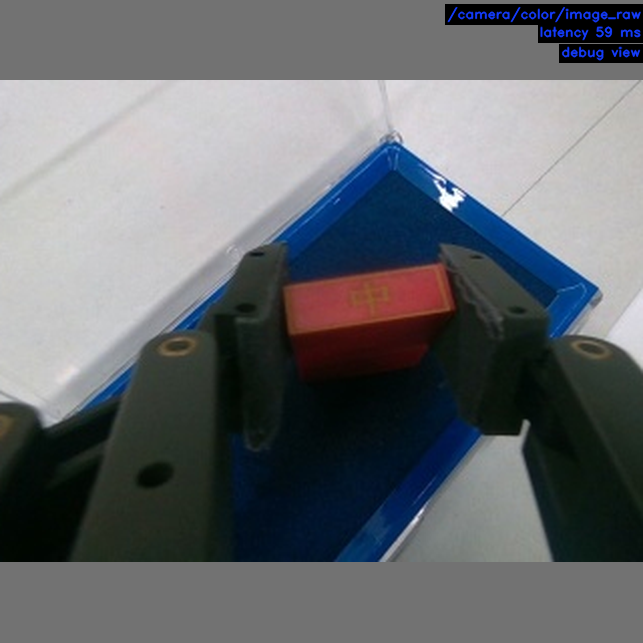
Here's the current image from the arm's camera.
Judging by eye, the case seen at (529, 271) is 0.132 m from the camera.
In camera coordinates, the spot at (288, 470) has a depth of 0.114 m.
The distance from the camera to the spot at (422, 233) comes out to 0.138 m.
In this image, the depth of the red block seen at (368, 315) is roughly 0.077 m.
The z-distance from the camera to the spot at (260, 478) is 0.114 m.
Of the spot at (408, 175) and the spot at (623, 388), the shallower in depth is the spot at (623, 388).
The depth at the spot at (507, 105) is 0.174 m.
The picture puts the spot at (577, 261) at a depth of 0.148 m.
